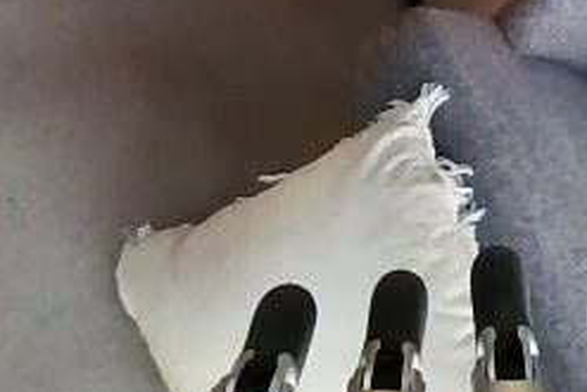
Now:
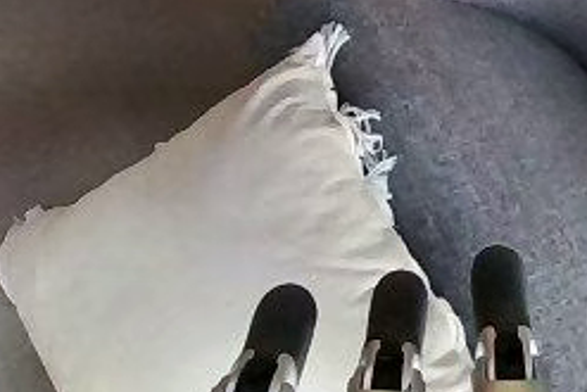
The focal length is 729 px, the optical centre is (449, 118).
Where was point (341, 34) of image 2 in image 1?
[440, 94]
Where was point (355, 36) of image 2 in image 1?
[452, 97]
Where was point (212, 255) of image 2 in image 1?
[331, 293]
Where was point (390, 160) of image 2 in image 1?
[479, 212]
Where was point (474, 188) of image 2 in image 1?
[552, 244]
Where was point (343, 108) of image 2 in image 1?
[439, 161]
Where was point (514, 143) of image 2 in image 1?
[582, 198]
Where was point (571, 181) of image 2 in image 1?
out of view
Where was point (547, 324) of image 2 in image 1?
out of view
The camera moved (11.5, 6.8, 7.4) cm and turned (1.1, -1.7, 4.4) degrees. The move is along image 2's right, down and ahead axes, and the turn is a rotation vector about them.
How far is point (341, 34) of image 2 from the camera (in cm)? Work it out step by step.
Match in image 1: (440, 94)
Lens distortion: small
Corrected for the turn = (440, 94) rotated by (-1.1, 1.7, -4.4) degrees = (460, 108)
Parallax in x = 460 - 341 = 119 px
Pixels from centre = 460 - 449 = 11 px
Depth = (focal length × move right - pixels from centre × move ahead) / parallax = (729 × 11.5 - 11 × 7.4) / 119 = (8383.5 - 81.4) / 119 = 8302.1 / 119 = 69.8 cm
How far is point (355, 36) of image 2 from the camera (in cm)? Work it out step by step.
Match in image 1: (452, 97)
Lens distortion: small
Corrected for the turn = (452, 97) rotated by (-1.1, 1.7, -4.4) degrees = (473, 110)
Parallax in x = 473 - 355 = 118 px
Pixels from centre = 473 - 449 = 24 px
Depth = (focal length × move right - pixels from centre × move ahead) / parallax = (729 × 11.5 - 24 × 7.4) / 118 = (8383.5 - 177.6) / 118 = 8205.9 / 118 = 69.5 cm
